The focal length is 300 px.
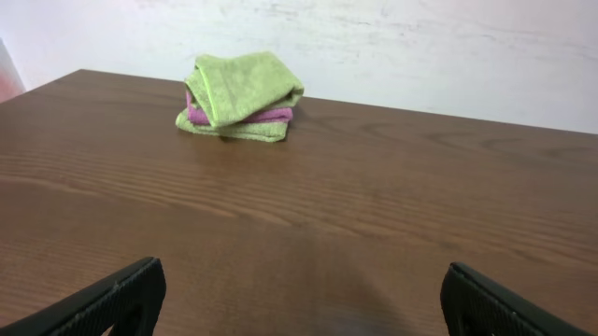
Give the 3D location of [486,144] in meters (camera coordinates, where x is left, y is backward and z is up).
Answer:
(-0.318, -0.519, 0.042)

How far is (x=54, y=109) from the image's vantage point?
507 mm

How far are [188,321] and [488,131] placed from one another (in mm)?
577

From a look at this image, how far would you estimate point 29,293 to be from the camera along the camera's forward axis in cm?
24.7

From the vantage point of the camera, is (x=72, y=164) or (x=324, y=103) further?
(x=324, y=103)

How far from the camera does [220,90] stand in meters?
0.42

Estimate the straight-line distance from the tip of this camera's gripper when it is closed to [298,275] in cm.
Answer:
19.7

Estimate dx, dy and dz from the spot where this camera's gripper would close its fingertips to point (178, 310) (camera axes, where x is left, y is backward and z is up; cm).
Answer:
(9.9, -15.0, -8.2)

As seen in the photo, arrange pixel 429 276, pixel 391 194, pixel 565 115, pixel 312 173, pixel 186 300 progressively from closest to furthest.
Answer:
pixel 186 300 → pixel 429 276 → pixel 391 194 → pixel 312 173 → pixel 565 115

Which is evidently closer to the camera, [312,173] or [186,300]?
[186,300]

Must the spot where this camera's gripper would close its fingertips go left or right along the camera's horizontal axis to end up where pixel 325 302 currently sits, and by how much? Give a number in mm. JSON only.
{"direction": "right", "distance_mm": 22}

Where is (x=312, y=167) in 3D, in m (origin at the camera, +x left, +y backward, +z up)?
(-0.015, -0.423, 0.001)

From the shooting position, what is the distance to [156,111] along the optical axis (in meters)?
0.52

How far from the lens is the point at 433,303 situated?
0.877 feet

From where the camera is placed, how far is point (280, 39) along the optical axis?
59.9cm

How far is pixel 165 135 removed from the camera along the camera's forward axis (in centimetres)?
46.3

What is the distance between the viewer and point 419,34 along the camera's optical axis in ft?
1.84

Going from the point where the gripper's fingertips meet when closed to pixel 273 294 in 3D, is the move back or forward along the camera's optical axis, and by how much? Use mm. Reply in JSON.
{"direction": "forward", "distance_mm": 169}

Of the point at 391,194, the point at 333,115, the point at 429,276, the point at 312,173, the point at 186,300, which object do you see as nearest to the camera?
the point at 186,300

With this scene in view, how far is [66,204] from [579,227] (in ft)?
1.96

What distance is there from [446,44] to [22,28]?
0.88 m

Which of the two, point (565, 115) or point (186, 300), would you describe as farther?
point (565, 115)

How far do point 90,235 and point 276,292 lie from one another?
19.6 cm

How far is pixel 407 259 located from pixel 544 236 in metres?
0.18

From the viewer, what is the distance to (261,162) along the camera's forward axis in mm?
424

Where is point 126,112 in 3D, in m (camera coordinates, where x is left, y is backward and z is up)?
(0.300, -0.516, 0.096)

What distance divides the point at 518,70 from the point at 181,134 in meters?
0.62
